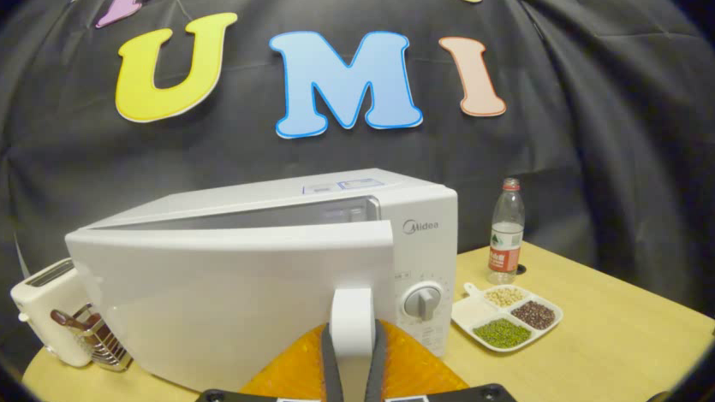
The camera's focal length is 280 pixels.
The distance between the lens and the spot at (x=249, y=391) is 75 mm.
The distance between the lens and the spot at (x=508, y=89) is 718 mm.
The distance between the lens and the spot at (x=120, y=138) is 457 mm.
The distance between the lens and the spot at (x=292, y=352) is 108 mm.
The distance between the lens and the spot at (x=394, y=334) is 127 mm.
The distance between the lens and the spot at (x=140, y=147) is 482 mm.
